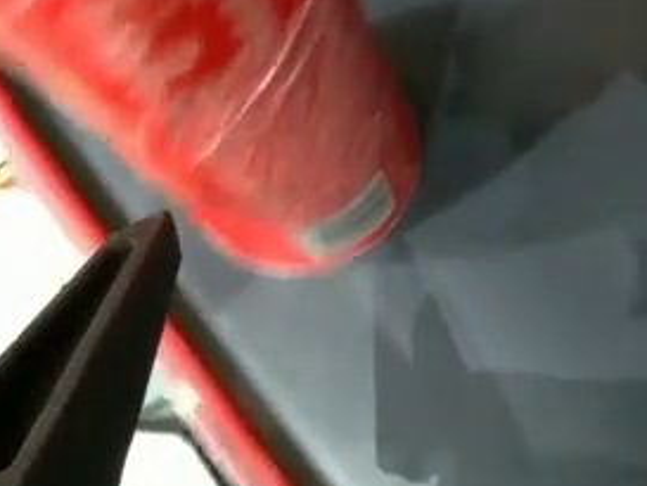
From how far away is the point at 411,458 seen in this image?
21.7 cm

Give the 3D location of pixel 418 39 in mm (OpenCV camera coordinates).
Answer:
(32, -67, 253)

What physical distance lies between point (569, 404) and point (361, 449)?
0.200ft

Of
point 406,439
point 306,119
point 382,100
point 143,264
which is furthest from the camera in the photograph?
point 406,439

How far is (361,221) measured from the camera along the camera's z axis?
0.212 metres

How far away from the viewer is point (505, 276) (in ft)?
0.740

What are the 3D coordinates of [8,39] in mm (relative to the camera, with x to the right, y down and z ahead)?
(-45, -29, 119)

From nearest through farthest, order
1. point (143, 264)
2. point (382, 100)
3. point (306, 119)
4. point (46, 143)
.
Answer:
point (143, 264) → point (306, 119) → point (382, 100) → point (46, 143)

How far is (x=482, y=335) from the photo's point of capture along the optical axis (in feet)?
0.730

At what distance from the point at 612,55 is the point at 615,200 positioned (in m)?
0.049

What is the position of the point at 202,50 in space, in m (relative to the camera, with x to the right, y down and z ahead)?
(-0.019, -0.030, 0.127)

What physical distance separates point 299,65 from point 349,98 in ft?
0.083

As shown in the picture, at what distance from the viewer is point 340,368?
229mm

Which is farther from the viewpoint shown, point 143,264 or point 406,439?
point 406,439

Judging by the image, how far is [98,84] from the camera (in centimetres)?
13.1

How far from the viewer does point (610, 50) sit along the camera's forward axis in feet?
0.783

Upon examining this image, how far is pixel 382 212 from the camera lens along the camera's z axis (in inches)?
8.58

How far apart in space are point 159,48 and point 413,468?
0.463ft

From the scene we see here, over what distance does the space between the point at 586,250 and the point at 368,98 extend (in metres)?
0.090

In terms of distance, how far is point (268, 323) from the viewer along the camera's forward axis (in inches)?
9.33

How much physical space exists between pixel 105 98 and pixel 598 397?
6.00 inches

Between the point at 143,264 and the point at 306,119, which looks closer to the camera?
the point at 143,264

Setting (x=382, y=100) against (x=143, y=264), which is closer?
(x=143, y=264)
